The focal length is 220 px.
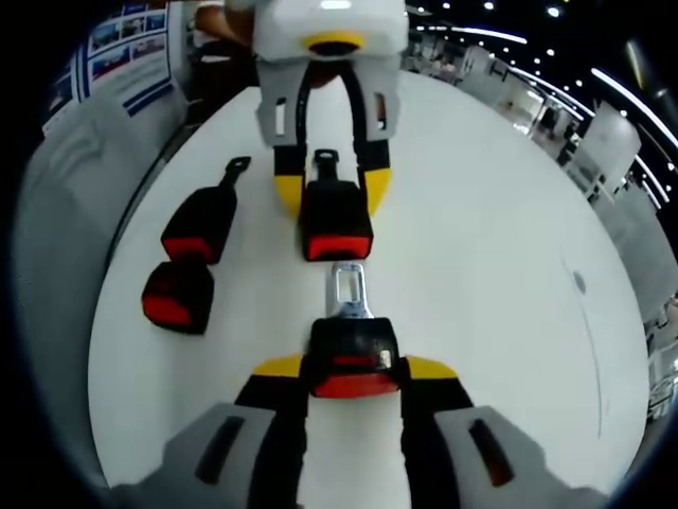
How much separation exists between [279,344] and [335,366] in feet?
0.154

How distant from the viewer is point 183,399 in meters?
0.097

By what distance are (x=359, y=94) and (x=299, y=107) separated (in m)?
0.041

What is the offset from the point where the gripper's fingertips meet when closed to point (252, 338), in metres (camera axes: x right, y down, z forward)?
(-0.065, -0.010, 0.005)

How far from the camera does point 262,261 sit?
0.164 m

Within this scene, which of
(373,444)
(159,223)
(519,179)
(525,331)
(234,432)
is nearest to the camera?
(234,432)

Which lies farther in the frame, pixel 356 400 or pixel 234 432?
pixel 356 400

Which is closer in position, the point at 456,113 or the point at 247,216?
the point at 247,216

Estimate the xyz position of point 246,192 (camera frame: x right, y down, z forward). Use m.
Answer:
(-0.102, -0.069, 0.206)

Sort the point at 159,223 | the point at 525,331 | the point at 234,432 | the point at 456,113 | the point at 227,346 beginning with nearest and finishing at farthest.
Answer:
1. the point at 234,432
2. the point at 227,346
3. the point at 525,331
4. the point at 159,223
5. the point at 456,113

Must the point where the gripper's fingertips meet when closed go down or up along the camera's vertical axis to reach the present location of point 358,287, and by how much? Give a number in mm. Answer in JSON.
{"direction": "up", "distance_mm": 43}

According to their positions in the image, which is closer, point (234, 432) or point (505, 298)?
point (234, 432)

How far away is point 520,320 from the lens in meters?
0.156

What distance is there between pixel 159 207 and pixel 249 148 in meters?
0.141

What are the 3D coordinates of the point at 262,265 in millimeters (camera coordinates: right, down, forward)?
(-63, 4, 162)

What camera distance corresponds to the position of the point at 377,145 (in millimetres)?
141

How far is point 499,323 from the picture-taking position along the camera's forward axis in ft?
0.504

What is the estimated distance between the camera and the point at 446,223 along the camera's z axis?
212 mm

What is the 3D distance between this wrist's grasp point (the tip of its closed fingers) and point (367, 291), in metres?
0.053

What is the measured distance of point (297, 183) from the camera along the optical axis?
0.497 feet

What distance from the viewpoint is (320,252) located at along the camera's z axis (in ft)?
0.517

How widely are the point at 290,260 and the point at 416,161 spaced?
22.2 cm

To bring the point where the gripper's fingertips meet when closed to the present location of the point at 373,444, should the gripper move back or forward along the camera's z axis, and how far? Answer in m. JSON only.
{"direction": "back", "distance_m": 0.025}

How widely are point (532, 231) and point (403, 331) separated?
0.842ft

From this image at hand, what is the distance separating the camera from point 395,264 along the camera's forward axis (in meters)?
0.175

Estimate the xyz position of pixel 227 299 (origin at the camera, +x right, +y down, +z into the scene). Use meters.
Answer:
(-0.085, 0.029, 0.143)

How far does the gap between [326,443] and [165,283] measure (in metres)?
0.139
